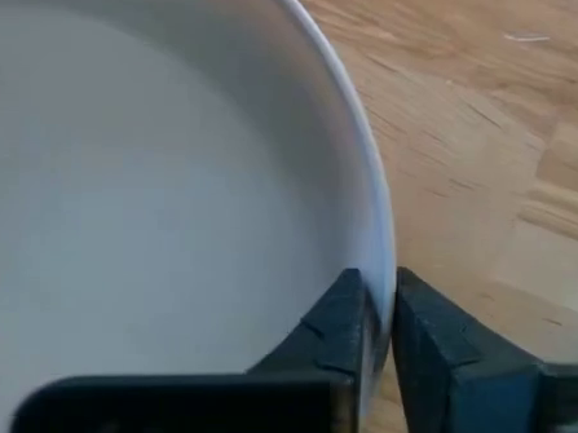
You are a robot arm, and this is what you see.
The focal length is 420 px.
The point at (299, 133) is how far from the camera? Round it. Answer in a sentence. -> It's roughly 4in from the lens.
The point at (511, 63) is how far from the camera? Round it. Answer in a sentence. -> It's roughly 4in from the lens.
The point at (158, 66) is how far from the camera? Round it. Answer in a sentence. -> It's roughly 5in from the lens.
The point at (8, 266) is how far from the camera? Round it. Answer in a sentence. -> It's roughly 5in from the lens.
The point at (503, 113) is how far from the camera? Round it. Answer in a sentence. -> It's roughly 4in from the lens.
